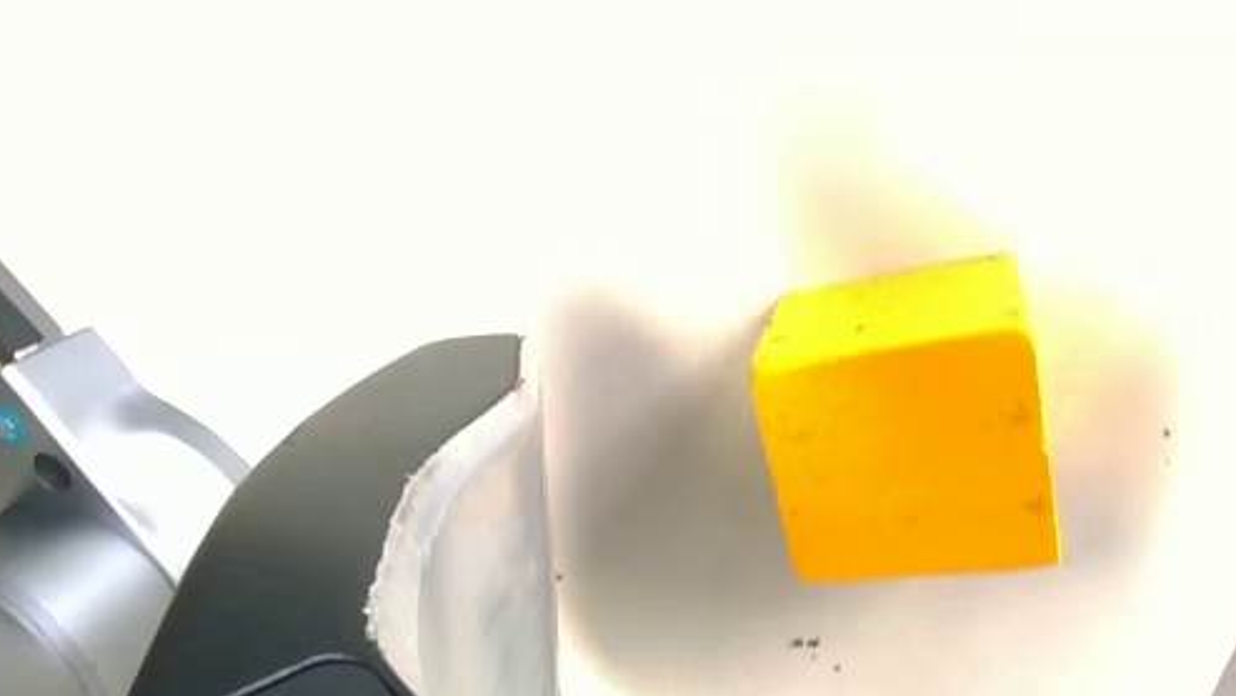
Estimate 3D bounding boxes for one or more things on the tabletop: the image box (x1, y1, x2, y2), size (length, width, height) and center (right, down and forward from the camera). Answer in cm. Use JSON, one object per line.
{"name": "yellow cube", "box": [753, 255, 1058, 581], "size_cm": [4.0, 3.9, 4.0], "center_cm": [4.8, 1.0, 16.9]}

